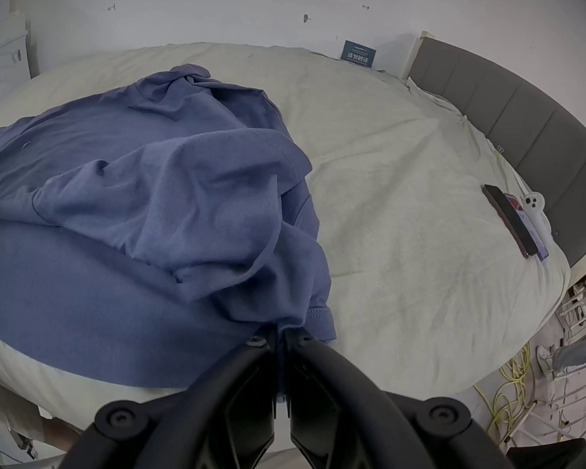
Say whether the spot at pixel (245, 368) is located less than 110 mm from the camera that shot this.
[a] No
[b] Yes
b
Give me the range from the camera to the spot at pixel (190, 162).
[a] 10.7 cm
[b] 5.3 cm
a
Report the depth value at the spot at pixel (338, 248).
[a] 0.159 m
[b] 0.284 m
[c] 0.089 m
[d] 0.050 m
a
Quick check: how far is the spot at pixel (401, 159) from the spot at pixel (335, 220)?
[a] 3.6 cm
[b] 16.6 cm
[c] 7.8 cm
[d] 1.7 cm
b
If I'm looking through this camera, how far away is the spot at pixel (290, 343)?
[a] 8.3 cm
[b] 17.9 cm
a
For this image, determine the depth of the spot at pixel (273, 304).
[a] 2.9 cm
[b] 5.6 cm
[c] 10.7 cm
c
